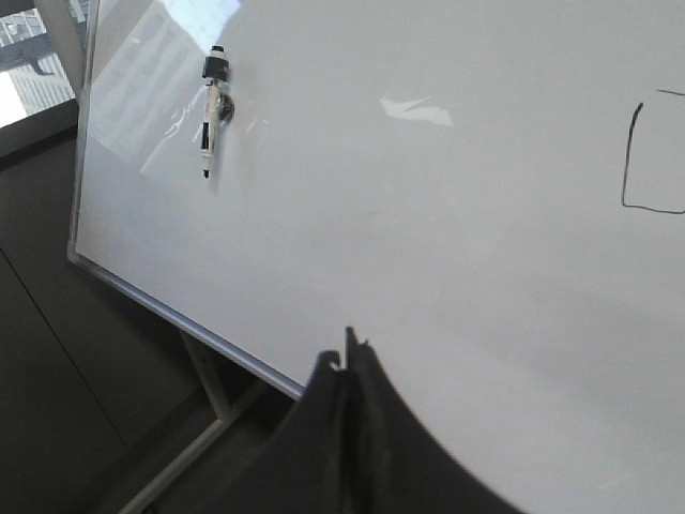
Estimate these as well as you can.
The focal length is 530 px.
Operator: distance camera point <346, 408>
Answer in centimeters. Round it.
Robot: 9 cm from the camera.
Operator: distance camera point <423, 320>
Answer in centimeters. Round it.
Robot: 45 cm from the camera.
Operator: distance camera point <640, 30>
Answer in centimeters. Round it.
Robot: 34 cm from the camera.
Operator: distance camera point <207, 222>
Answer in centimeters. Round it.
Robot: 62 cm from the camera.
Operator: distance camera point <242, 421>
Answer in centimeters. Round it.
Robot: 133 cm from the camera.
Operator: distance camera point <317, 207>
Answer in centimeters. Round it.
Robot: 51 cm from the camera.
